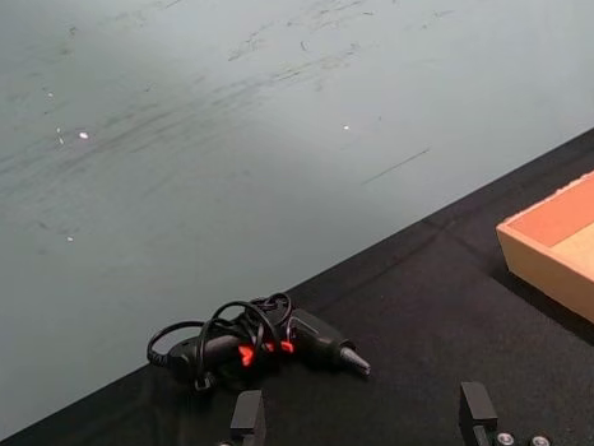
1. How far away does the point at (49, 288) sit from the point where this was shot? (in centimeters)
70.0 cm.
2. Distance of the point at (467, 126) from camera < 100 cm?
Yep.
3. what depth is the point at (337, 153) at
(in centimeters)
72.5 cm.
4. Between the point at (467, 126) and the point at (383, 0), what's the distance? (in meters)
0.232 m.
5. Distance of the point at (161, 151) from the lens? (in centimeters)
67.2 cm.
